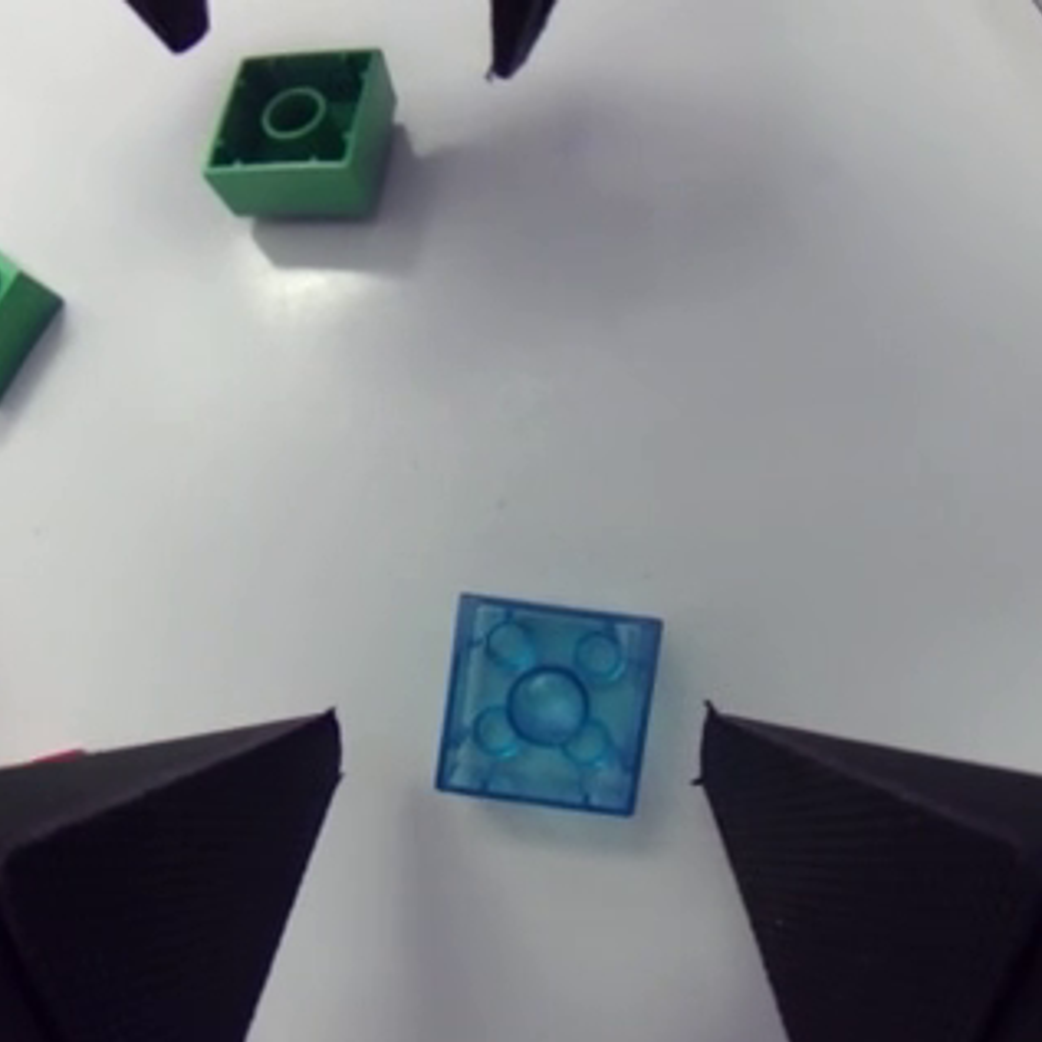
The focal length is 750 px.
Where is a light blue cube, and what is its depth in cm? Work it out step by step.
Pixel: (553, 675)
Endpoints: (450, 691), (645, 718)
Size in pixels = √((645 − 450)² + (718 − 691)²) = 197 px
Real size ≈ 3.1 cm
Depth = focal length × real size ÷ size in pixels = 750 × 3.1 ÷ 197 = 11.8 cm
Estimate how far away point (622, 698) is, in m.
0.11
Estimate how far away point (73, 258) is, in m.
0.15
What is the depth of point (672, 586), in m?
0.14
